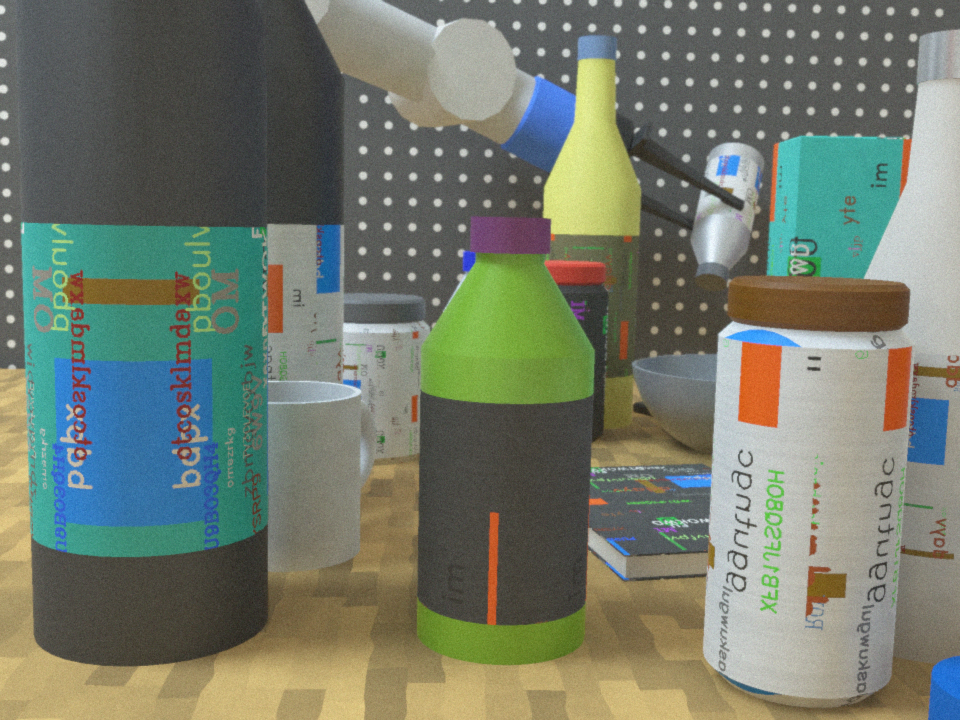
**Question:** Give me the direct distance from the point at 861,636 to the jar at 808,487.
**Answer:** 54mm

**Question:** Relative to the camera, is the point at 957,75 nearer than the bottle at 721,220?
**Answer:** Yes

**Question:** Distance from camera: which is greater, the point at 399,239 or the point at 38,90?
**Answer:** The point at 399,239

